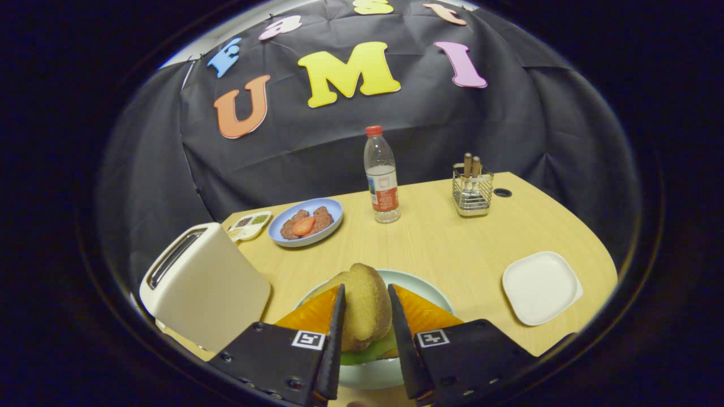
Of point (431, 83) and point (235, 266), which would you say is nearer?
point (235, 266)

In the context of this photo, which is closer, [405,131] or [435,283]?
[435,283]

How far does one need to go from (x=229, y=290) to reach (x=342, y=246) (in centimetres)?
24.6

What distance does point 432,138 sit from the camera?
0.620 m

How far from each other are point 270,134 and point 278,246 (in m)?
0.532

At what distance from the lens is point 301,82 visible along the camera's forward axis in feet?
1.702

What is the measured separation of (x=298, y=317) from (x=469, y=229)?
35.1 centimetres

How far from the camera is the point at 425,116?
1.897 feet

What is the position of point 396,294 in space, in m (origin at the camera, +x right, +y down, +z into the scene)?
(0.021, 0.074, 0.120)

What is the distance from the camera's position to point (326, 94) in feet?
1.819

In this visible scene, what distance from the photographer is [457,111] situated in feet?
1.812

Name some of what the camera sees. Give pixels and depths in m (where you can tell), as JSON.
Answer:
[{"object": "bread slice", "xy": [366, 308], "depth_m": 0.107}, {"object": "pale green plate", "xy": [421, 285], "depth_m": 0.212}, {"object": "toaster", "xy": [206, 282]}, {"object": "leafy greens", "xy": [370, 351]}]

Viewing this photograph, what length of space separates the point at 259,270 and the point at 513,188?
0.743 m

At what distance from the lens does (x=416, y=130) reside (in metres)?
0.609

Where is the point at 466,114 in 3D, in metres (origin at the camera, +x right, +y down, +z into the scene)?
(0.396, -0.426, 0.556)

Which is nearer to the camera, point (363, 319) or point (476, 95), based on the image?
point (363, 319)

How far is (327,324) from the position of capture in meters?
0.080

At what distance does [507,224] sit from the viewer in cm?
30.6
